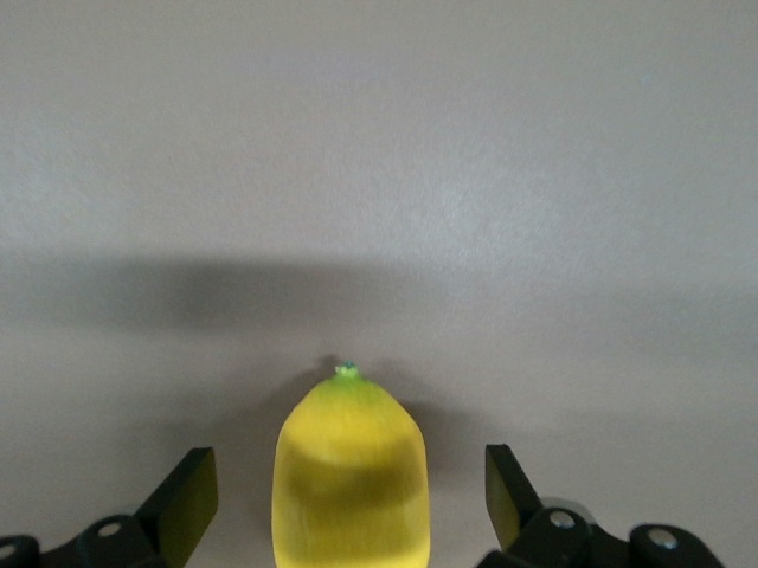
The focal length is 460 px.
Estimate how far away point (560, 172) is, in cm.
19.2
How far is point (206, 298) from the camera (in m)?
0.19
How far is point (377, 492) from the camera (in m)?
0.15
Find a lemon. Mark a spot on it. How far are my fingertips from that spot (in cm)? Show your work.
Where the fingertips would meet: pixel (351, 452), depth ≈ 16.4 cm
Lemon: pixel (351, 482), depth ≈ 14.7 cm
Ahead = object depth − fingertip depth = 14.7 − 16.4 = -1.7 cm
Right of the fingertips ≈ 0.1 cm
Down from the fingertips ≈ 0.3 cm
Straight-line distance = √(ahead² + right² + down²) = √((-1.7)² + 0.1² + 0.3²) = 1.7 cm
